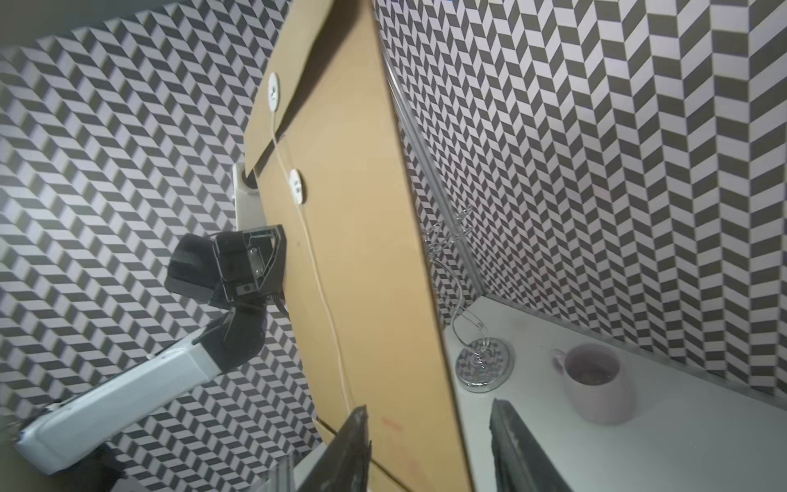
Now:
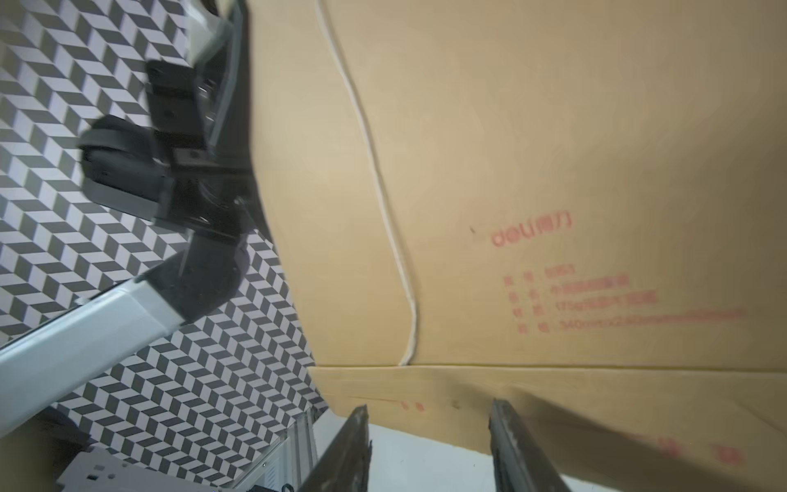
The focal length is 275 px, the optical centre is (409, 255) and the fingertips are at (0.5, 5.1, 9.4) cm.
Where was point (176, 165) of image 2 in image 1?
[236, 295]
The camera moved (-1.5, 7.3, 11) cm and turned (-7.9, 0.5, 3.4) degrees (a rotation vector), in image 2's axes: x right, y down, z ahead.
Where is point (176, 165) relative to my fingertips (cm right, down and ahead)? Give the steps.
In image 1: (236, 295)
Lens distortion: small, but non-square pixels can throw off triangulation
Depth by eye ≈ 17.4 cm
Right of the camera ≈ -14.9 cm
Down from the camera ≈ -5.4 cm
From the fingertips = (right, down, depth) - fingertips = (-14.9, -5.4, 17.4) - (0.5, 5.1, 9.4) = (-15.4, -10.5, 8.0) cm
Would the fingertips close on that exact spot? no
